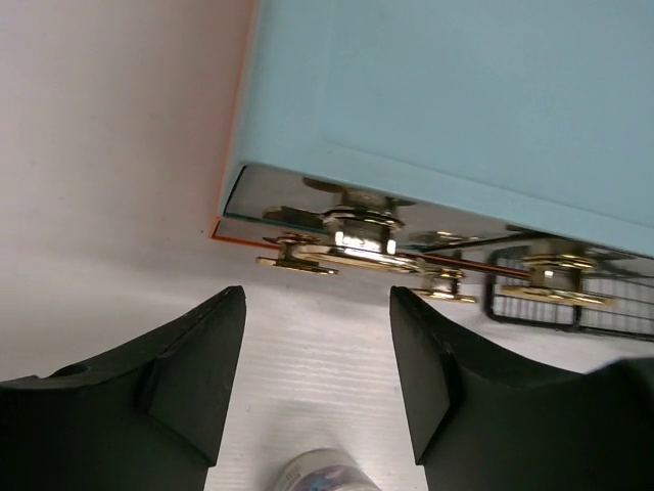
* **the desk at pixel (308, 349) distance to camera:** 22.9 centimetres
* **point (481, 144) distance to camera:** 9.9 centimetres
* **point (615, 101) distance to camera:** 11.7 centimetres
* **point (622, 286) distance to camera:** 31.2 centimetres
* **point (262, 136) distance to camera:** 8.0 centimetres
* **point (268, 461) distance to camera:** 21.6 centimetres
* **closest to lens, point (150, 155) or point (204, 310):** point (204, 310)
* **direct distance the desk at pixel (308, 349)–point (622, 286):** 25.9 centimetres
